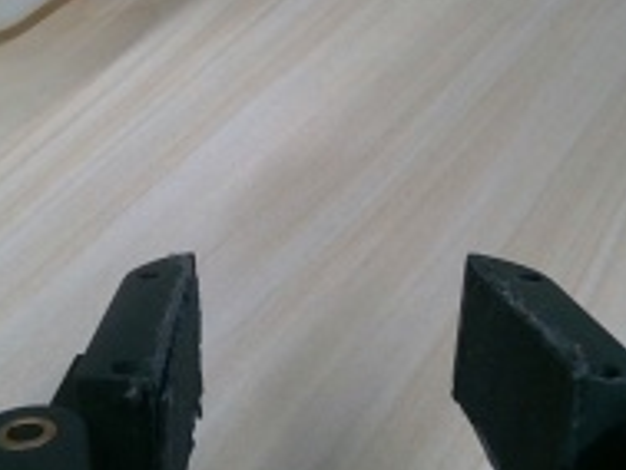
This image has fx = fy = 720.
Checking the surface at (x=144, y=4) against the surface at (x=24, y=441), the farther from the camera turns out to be the surface at (x=144, y=4).
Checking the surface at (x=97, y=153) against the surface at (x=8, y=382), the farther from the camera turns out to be the surface at (x=97, y=153).
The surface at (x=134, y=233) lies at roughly 0.18 metres from the camera.
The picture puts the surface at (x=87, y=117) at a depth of 0.20 metres.
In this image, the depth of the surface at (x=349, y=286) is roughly 0.18 metres.
